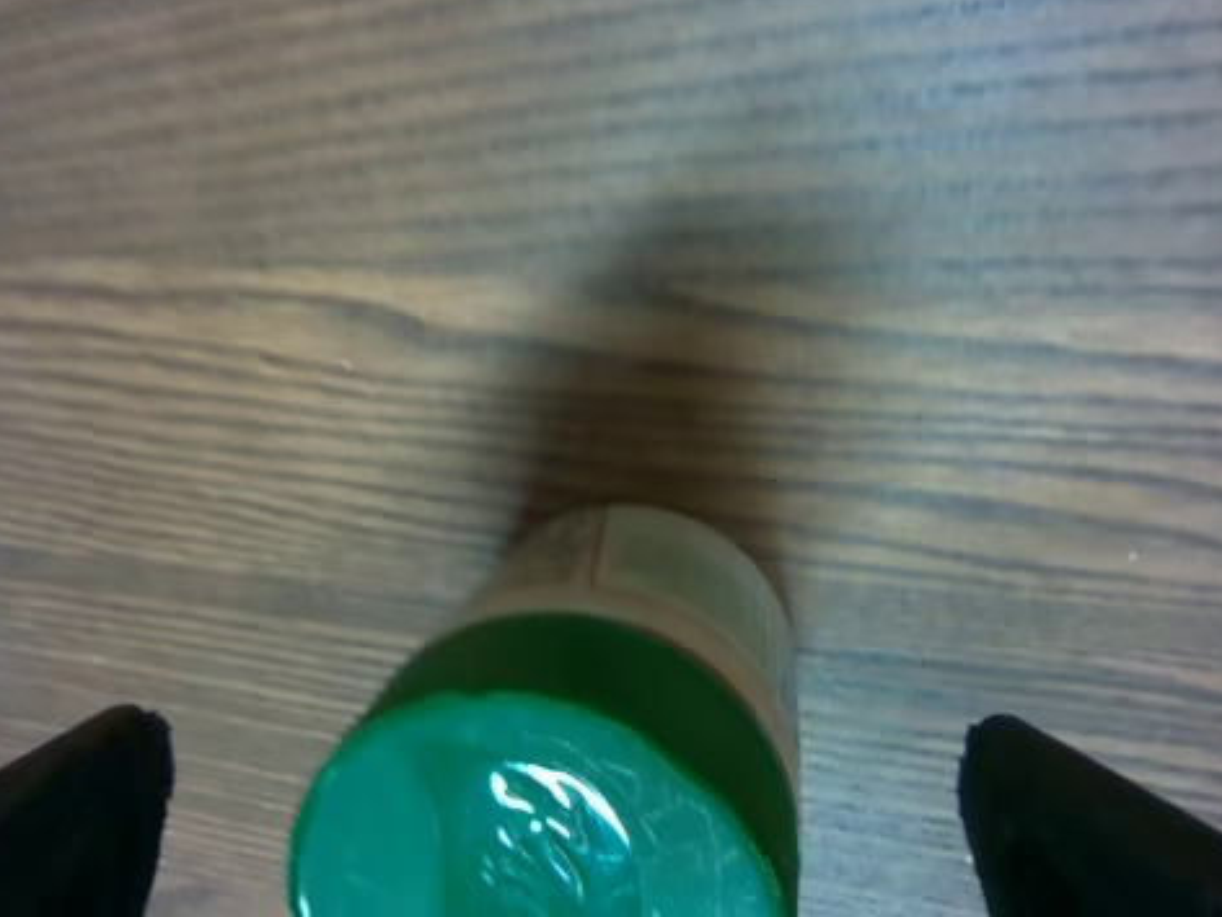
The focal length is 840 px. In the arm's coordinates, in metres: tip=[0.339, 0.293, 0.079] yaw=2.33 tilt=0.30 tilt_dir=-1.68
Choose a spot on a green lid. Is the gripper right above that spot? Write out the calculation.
Green lid: at (495, 804)
Spot straight below the gripper: (580, 754)
Offset right in the picture ≈ -0.010 m
Offset up in the picture ≈ -0.007 m
Picture right, in the arm's axes = (cos(yaw), sin(yaw)) = (cos(2.33), sin(2.33)) = (-0.688, 0.725)
Picture up, in the arm's axes = (-sin(yaw), cos(yaw)) = (-0.725, -0.688)
Move = offset right · picture right + offset up · picture up = -0.010 · (-0.688, 0.725) + (-0.007) · (-0.725, -0.688) = (0.012, -0.002) m
New position = tip + move = (0.339, 0.293) + (0.012, -0.002) = (0.351, 0.291) m
Length of the move = √(0.012² + (-0.002)²) = 0.012 m
Lined up (within 0.02 m)? 0.012 < 0.02, so yes
